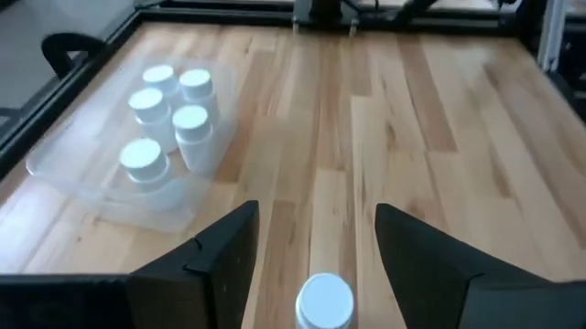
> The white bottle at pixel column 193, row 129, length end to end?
7.8 centimetres
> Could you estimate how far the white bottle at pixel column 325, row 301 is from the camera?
20.0 centimetres
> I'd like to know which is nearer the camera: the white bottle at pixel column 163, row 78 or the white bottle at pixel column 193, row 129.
the white bottle at pixel column 193, row 129
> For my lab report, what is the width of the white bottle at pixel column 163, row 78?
3.3 centimetres
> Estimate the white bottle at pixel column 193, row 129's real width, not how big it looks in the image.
3.5 centimetres
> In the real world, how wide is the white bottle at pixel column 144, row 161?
3.5 centimetres
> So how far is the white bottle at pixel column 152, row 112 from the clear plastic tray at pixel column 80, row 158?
13.6 centimetres
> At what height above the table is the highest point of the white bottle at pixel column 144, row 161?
7.6 centimetres
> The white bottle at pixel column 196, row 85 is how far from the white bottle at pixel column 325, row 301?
27.0 centimetres
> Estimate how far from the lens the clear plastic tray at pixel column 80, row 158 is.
37.2 centimetres
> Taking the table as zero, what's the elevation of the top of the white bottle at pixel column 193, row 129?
7.6 centimetres
